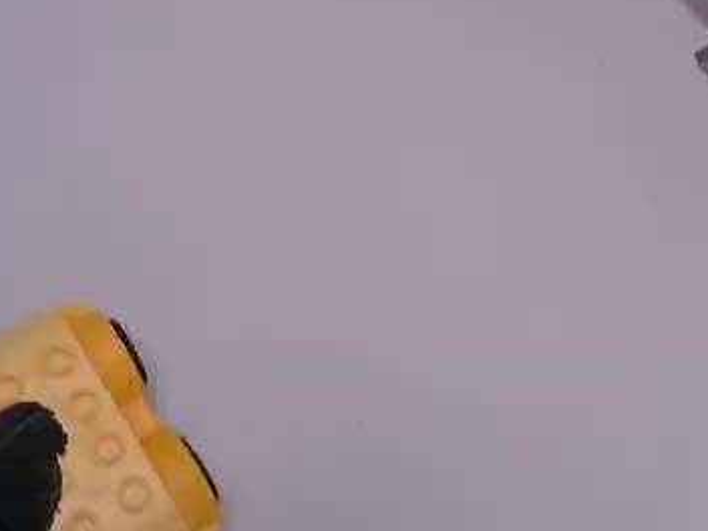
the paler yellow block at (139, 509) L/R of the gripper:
left
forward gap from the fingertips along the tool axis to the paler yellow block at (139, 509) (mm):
92
